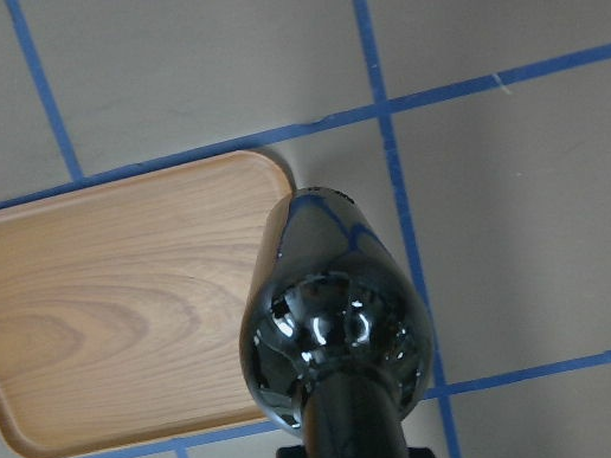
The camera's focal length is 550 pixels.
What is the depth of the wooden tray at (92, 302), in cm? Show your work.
Physical size ≈ 22.8 cm
Edge pixels: (99, 186), (160, 437)
Apparent size = √((160 - 99)² + (437 - 186)²) = 258 px
Distance = focal length × physical size / apparent size = 550 × 22.8 / 258 = 48.6 cm
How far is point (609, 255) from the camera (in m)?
0.44
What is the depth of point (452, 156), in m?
0.42
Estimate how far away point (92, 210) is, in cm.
43.9
